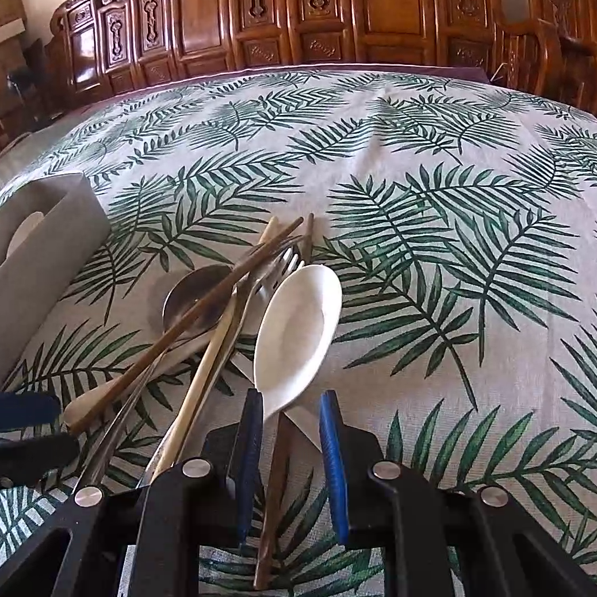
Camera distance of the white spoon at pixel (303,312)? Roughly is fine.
Around 15 cm.
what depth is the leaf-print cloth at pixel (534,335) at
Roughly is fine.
Roughly 15 cm from the viewpoint.
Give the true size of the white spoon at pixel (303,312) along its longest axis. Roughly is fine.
around 7 cm
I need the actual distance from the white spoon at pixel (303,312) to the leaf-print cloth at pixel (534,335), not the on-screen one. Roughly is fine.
The distance is about 12 cm.
